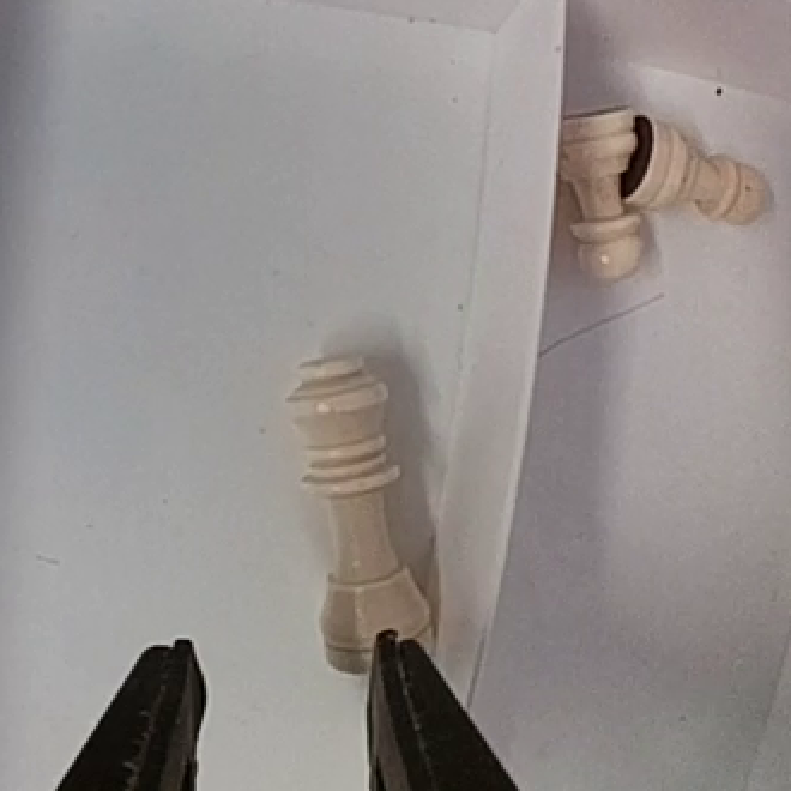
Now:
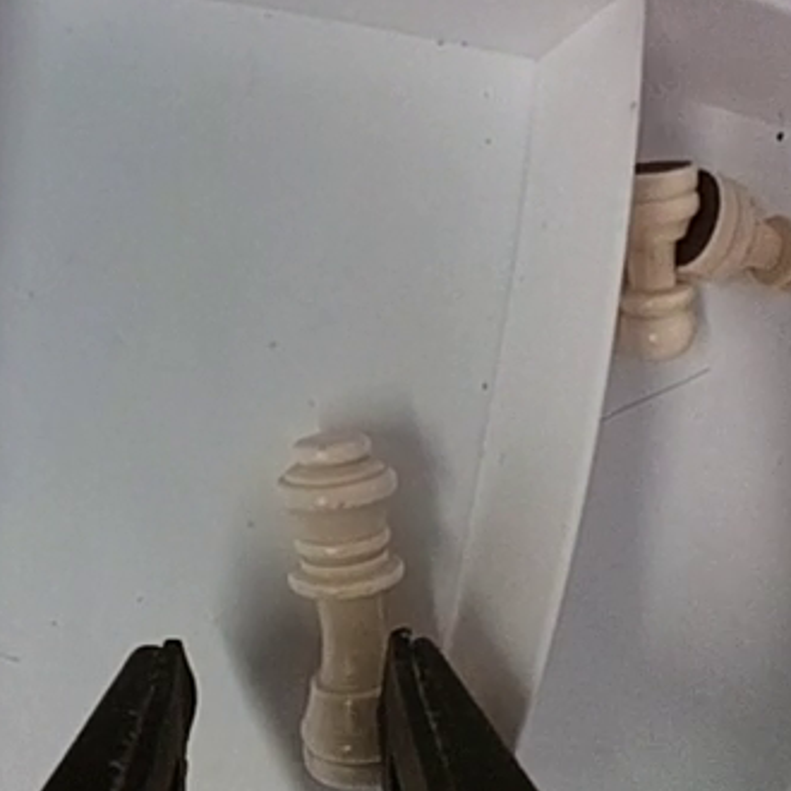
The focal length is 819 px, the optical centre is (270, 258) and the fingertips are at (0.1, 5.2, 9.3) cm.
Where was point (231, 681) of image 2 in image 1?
[249, 579]
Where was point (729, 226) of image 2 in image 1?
[664, 161]
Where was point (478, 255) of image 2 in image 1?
[452, 196]
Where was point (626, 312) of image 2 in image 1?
[580, 240]
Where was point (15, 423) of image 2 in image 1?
[60, 348]
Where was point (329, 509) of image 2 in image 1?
[330, 414]
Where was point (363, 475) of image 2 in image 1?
[357, 385]
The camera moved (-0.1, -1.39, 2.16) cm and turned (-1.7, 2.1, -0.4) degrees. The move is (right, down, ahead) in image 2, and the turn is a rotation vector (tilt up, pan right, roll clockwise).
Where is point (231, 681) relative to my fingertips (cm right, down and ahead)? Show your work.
Match in image 1: (249, 579)
Lens distortion: too large to triangulate
Estimated depth ≈ 10.8 cm
Right of the camera ≈ -0.6 cm
Down from the camera ≈ 6.1 cm
From the fingertips = (right, down, depth) - fingertips = (-0.6, 6.1, 10.8) - (0.1, 5.2, 9.3) = (-0.7, 0.9, 1.5) cm
Between the fingers? maybe
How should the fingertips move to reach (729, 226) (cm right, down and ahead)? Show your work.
Match in image 1: (664, 161)
Lens distortion: too large to triangulate
Estimated depth ≈ 10.3 cm
Right of the camera ≈ 6.5 cm
Down from the camera ≈ -0.4 cm
From the fingertips = (right, down, depth) - fingertips = (6.5, -0.4, 10.3) - (0.1, 5.2, 9.3) = (6.4, -5.6, 1.0) cm
Between the fingers? no
